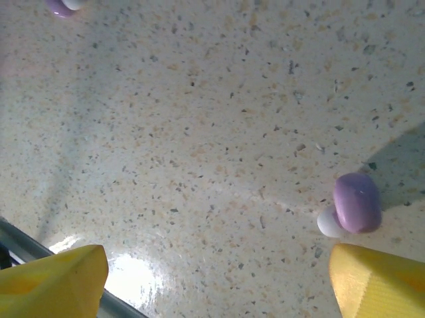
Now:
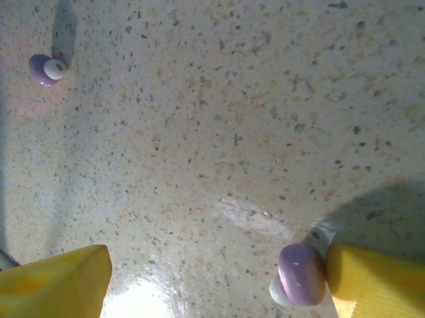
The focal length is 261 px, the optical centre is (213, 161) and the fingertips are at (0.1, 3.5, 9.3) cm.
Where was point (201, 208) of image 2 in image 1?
[240, 146]
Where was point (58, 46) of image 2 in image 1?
out of view
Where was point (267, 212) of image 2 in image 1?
[319, 145]
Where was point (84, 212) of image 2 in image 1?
[95, 162]
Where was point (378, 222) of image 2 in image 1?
out of view
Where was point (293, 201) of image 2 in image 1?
[352, 130]
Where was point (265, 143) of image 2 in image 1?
[326, 69]
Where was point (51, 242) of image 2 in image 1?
[53, 198]
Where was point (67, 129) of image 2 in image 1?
[81, 70]
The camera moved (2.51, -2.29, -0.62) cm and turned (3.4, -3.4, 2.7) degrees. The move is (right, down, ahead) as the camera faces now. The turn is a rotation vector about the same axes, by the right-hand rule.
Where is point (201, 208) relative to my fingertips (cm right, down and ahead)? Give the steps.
Same point in image 1: (240, 146)
Lens distortion: small
Corrected for the turn = (240, 146) rotated by (-3.4, 3.4, -2.7) degrees = (255, 160)
Shift in x = 255 − 201 = 54 px
Pixels from centre = 255 − 213 = 42 px
Depth = (focal length × move right − pixels from centre × move ahead) ÷ shift = (261 × 2.51 − 42 × (-0.62)) ÷ 54 = (655.11 − (-26.04)) ÷ 54 = 681.15 ÷ 54 = 12.6 cm
Right of the camera = (x − centre x) × depth ÷ focal length = (201 − 213) × 12.6 ÷ 261 = -0.6 cm
Down from the camera = (y − centre y) × depth ÷ focal length = (208 − 161) × 12.6 ÷ 261 = 2.3 cm
Offset = (right, down, depth) − fingertips = (-0.6, 2.3, 12.6) − (0.1, 3.5, 9.3) = (-0.7, -1.2, 3.3) cm
Between the fingers? no
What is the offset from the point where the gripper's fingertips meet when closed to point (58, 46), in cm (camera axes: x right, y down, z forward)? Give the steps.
Same point in image 1: out of view, so can't triangulate
Depth ≈ 16.8 cm
Right of the camera ≈ -10.1 cm
Down from the camera ≈ -7.5 cm
Offset = (right, down, depth) − fingertips = (-10.1, -7.5, 16.8) − (0.1, 3.5, 9.3) = (-10.2, -11.0, 7.5) cm
Between the fingers? no
